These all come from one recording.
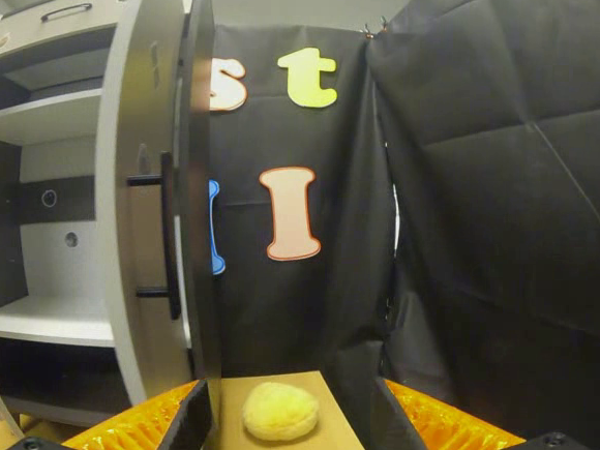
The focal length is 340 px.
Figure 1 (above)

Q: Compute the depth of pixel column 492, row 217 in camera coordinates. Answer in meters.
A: 0.589
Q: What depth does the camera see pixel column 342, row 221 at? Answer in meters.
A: 1.009
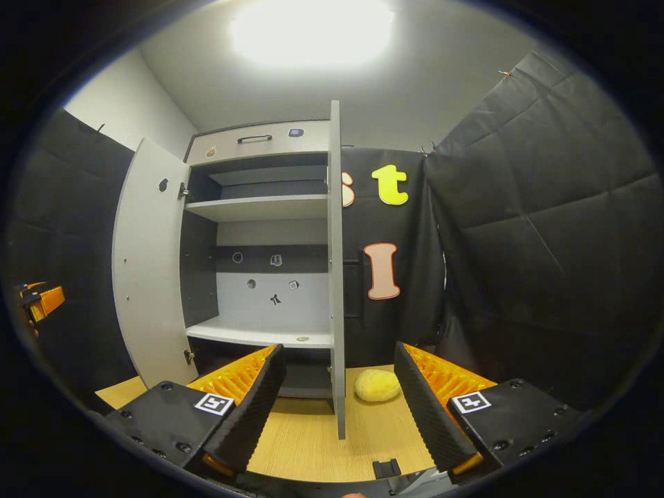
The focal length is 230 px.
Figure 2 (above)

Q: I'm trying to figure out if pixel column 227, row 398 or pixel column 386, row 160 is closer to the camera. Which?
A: pixel column 227, row 398
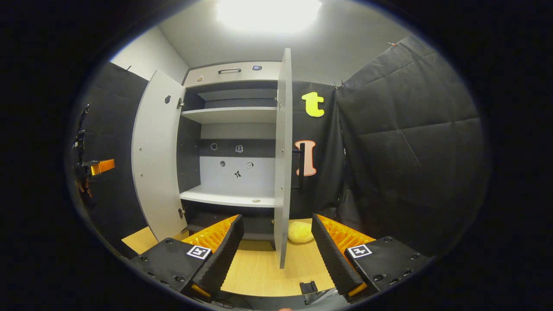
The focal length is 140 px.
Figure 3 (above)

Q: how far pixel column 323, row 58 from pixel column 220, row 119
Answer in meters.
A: 1.354
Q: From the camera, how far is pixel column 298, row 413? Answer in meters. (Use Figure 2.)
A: 0.503
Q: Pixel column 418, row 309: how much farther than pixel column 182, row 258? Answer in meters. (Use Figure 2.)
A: 0.464
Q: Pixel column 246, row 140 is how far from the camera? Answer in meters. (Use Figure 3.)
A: 0.765
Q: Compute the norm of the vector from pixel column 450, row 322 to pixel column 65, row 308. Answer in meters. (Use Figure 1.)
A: 0.898
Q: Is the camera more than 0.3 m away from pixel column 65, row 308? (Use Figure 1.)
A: Yes.
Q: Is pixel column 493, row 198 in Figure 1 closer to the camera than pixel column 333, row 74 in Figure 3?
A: Yes.
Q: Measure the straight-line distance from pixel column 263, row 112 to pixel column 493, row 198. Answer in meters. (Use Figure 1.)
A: 0.708
